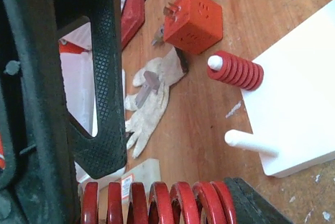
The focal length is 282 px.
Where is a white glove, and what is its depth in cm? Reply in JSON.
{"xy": [151, 96], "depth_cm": 50.1}
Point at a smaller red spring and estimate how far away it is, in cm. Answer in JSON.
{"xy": [235, 69], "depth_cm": 26.7}
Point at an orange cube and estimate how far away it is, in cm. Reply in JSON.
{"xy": [193, 22], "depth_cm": 35.6}
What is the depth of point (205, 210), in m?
0.07
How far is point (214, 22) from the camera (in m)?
0.38
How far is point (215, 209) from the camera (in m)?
0.07
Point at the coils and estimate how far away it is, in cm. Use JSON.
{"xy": [155, 219], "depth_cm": 8.1}
